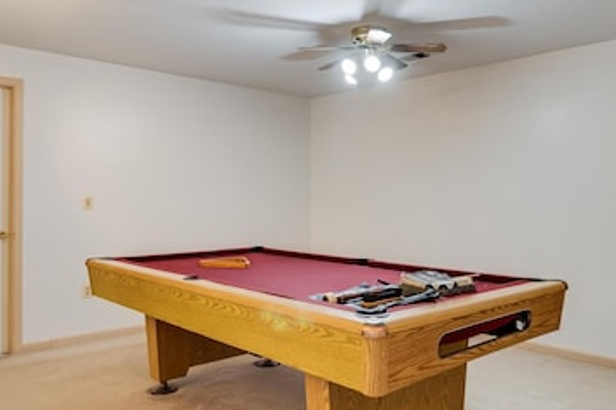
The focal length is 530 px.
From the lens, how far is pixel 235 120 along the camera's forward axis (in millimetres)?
5044

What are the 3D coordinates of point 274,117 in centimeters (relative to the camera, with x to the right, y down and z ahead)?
(-33, -88, 534)

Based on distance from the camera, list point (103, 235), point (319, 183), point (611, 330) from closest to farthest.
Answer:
point (611, 330)
point (103, 235)
point (319, 183)

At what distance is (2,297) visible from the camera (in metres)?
3.85

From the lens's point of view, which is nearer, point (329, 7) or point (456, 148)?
point (329, 7)

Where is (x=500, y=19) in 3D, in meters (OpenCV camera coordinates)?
(1.13, -1.08, 3.07)

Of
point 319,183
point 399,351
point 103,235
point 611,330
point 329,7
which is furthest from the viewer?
point 319,183

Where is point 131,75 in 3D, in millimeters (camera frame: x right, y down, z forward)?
(-1438, -1062, 4382)

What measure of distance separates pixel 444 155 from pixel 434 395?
8.05 feet

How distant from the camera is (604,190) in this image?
352 centimetres

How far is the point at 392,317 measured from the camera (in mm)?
1653

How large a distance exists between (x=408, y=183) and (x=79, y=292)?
284cm

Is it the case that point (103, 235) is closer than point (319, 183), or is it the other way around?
point (103, 235)

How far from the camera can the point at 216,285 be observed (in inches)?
87.1

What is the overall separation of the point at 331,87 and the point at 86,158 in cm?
229

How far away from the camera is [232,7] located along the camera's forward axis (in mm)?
2963

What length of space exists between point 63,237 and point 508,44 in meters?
3.50

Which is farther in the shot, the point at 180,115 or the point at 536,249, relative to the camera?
the point at 180,115

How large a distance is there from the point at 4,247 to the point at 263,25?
2.45 metres

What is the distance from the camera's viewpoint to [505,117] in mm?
4025

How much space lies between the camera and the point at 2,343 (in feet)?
12.6

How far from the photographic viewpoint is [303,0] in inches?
111

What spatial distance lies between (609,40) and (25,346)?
180 inches
